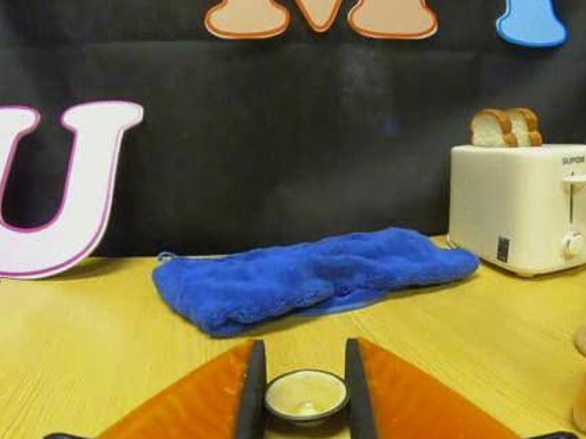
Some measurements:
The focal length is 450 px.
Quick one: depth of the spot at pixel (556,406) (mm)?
about 206 mm

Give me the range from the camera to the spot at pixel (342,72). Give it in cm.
about 61.1 cm

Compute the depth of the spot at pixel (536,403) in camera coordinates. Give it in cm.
about 21.4 cm

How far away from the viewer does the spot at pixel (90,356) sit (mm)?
about 301 mm

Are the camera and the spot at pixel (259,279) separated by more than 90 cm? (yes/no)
no

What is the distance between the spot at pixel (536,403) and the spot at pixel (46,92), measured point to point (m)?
about 0.661 m

